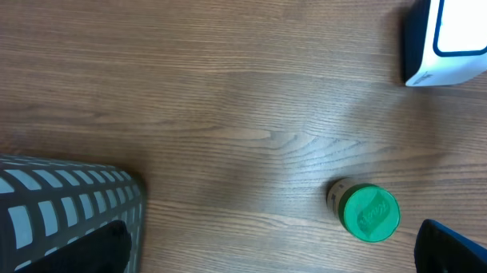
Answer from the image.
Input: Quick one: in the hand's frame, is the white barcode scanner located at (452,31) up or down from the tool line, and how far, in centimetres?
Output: 5.8 up
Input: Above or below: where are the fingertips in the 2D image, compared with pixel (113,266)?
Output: Above
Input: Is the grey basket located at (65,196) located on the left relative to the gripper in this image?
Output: Yep
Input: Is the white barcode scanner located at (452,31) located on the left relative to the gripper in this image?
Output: Nope
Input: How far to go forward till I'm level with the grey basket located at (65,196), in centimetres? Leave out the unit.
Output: 9.1
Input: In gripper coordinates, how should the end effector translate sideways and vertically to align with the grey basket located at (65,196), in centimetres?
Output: 14.9 left, 5.3 down
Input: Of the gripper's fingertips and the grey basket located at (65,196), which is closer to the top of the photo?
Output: The grey basket located at (65,196)
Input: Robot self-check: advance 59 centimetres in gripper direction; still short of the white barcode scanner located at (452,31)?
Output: Nope
